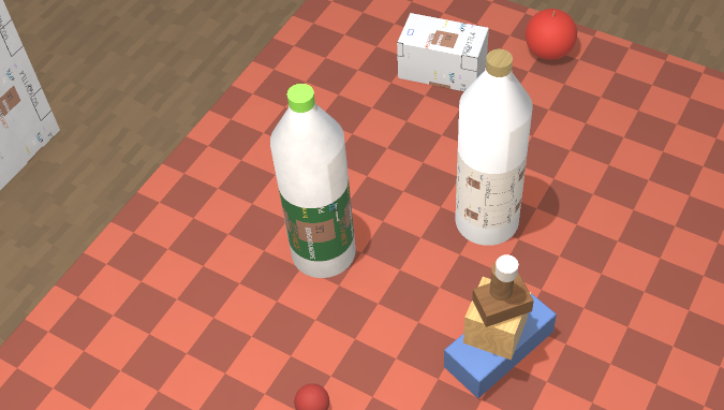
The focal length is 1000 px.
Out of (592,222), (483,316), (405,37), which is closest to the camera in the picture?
(483,316)

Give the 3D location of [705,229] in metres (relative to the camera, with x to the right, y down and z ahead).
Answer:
(0.469, 0.033, 1.355)

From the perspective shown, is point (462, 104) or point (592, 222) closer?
point (462, 104)

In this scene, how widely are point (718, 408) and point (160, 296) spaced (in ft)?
2.367

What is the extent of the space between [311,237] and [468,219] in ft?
0.709

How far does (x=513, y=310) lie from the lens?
1150mm

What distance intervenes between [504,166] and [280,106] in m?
0.443

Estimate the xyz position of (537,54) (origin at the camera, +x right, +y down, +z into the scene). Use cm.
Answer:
(27.3, -23.4, 154.0)

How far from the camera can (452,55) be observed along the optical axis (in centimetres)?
148.0

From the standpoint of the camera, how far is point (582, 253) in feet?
4.402

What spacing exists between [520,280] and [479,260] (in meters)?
0.182

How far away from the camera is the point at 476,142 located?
3.933ft

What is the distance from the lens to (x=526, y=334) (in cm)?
122.0

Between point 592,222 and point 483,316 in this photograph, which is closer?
point 483,316

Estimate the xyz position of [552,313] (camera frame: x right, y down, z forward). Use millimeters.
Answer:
(237, 135, 1235)

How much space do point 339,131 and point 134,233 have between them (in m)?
0.390

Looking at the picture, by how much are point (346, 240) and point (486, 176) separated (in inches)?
8.00

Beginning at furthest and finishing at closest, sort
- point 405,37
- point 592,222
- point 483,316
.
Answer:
point 405,37 → point 592,222 → point 483,316

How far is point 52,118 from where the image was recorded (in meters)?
2.762

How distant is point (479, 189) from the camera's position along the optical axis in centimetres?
126.5

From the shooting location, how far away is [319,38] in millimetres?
1622

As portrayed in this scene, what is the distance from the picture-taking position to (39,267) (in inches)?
99.77
